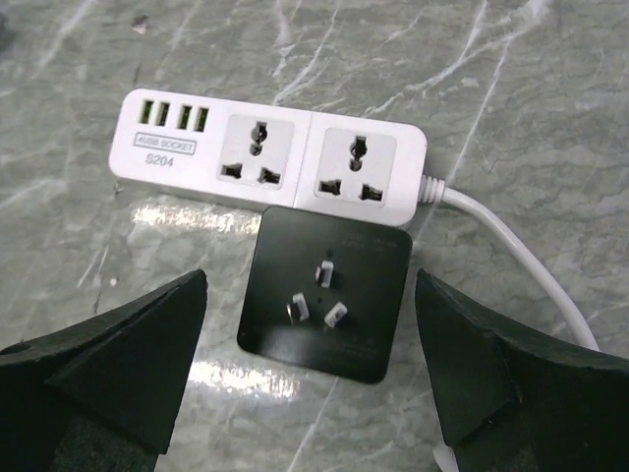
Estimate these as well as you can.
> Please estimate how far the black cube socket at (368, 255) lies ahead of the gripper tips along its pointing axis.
2 centimetres
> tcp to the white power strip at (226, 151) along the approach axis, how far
7 centimetres
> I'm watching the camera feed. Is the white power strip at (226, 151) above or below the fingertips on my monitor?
above
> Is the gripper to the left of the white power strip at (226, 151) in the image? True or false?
false
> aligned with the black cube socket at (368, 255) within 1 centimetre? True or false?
false
